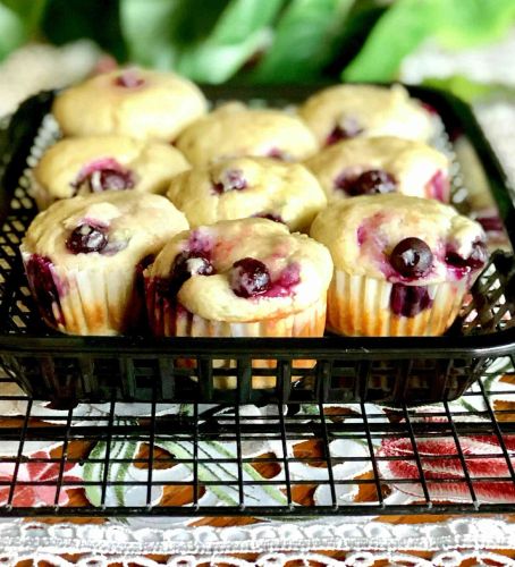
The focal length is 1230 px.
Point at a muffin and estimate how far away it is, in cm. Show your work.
Position in the image: (239, 285)
Endpoints: (146, 287), (328, 285)
Span in the image = √((328 - 146)² + (287 - 285)²) = 182 px
Real span ≈ 6.7 cm
Depth = focal length · real span / span in the image = 1230 · 6.7 / 182 = 45.3 cm
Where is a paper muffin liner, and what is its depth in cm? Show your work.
Position in the image: (209, 328)
Endpoints: (150, 321), (322, 335)
Span in the image = √((322 - 150)² + (335 - 321)²) = 173 px
Real span ≈ 6.5 cm
Depth = focal length · real span / span in the image = 1230 · 6.5 / 173 = 46.2 cm
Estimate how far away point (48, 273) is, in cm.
47.7
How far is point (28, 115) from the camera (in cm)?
61.3
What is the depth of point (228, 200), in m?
0.516
